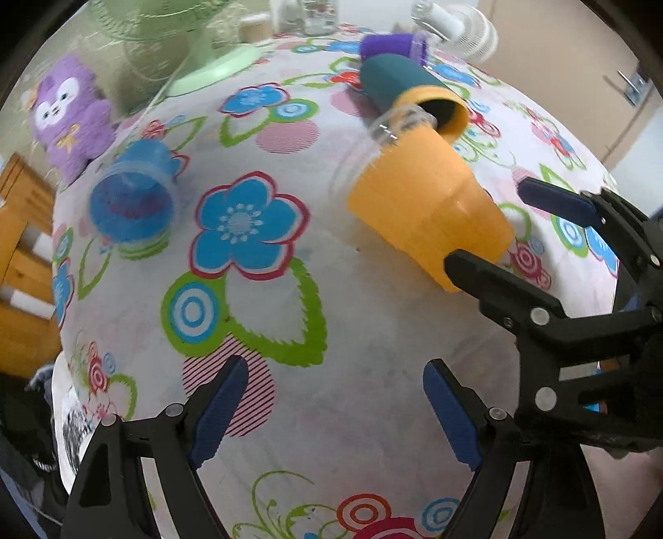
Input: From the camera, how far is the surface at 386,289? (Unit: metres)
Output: about 0.144 m
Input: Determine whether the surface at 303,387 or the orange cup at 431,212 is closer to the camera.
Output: the orange cup at 431,212
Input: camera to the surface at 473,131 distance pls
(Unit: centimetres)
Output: about 19.3 cm
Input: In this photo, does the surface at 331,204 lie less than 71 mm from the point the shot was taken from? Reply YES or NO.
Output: NO
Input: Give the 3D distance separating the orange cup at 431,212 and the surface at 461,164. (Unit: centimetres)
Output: about 3.1 cm
